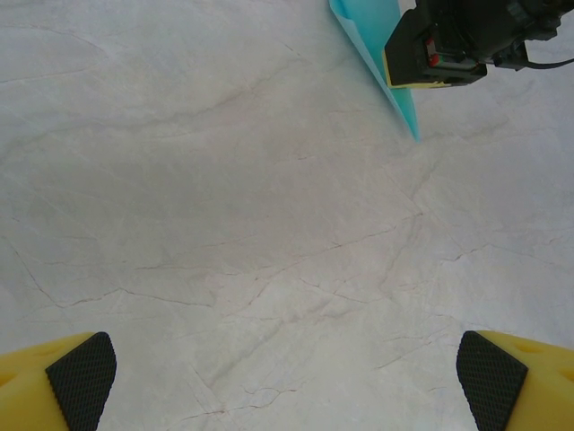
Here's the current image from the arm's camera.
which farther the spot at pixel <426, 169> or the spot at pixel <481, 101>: The spot at pixel <481, 101>.
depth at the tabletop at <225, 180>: 27.3cm.
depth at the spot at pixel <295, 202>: 28.8cm.
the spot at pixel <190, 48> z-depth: 29.6cm.
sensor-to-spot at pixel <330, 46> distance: 35.2cm.
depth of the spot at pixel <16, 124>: 23.3cm.
